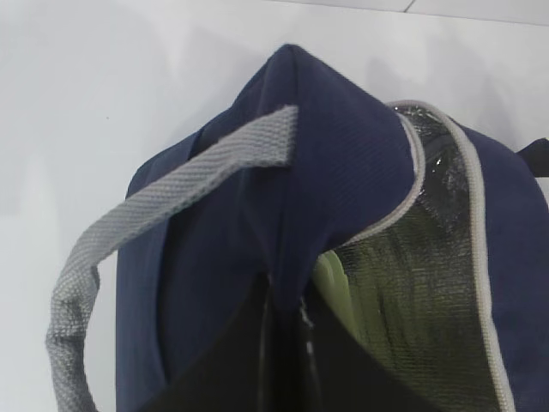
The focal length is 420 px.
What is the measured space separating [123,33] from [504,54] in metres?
0.436

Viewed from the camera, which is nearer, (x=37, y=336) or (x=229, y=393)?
(x=229, y=393)

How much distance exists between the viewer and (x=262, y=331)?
0.085 metres

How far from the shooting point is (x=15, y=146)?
332mm

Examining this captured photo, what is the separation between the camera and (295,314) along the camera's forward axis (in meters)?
0.094

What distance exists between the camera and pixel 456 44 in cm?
49.8

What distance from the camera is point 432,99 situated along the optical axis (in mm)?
464

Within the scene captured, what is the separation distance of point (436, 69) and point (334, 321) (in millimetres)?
454

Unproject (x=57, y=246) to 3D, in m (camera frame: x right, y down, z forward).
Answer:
(-0.161, 0.040, 0.316)

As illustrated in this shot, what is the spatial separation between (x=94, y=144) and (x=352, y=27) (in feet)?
0.976

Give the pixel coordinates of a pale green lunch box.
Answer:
(330, 278)

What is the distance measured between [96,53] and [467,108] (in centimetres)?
38.6

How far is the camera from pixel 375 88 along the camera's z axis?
448 millimetres

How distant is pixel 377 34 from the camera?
0.472 meters

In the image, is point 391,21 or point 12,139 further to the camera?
point 391,21

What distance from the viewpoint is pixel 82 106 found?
0.359 m

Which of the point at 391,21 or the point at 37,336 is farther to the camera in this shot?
the point at 391,21

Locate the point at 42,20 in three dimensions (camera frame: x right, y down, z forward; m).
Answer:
(-0.206, -0.152, 0.377)
